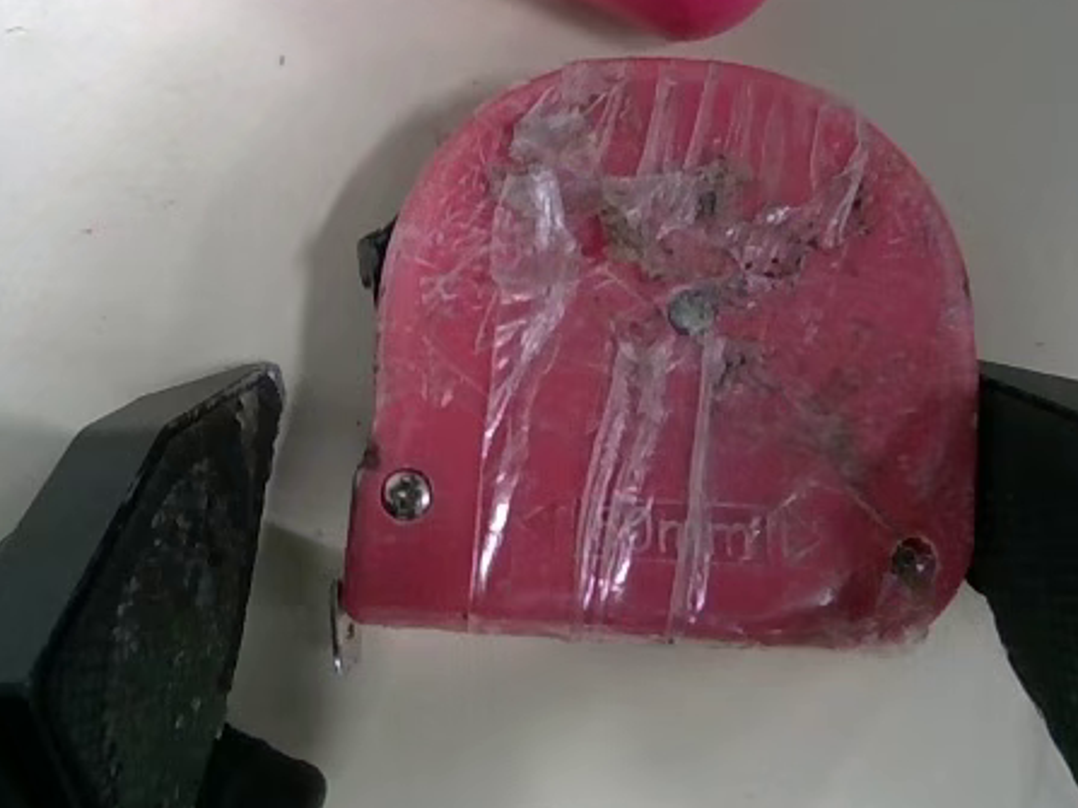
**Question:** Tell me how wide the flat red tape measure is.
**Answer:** 5.5cm

